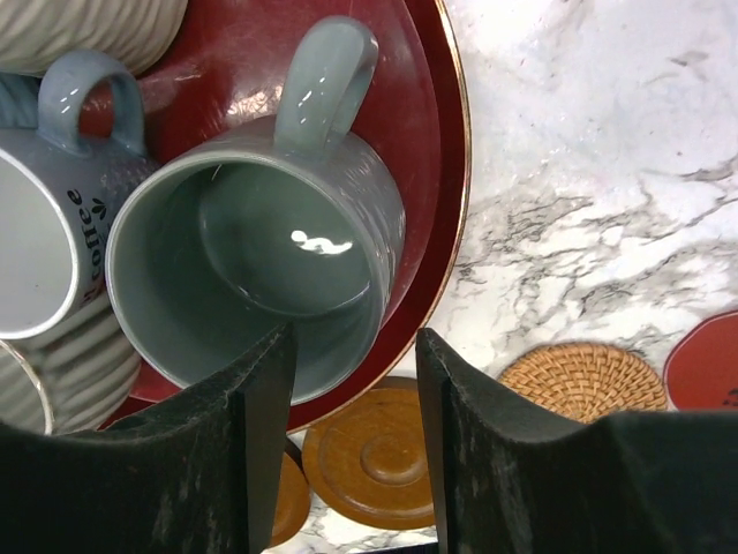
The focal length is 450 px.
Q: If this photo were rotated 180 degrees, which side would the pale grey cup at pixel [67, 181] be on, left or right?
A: right
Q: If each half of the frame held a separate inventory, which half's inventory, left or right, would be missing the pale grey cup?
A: right
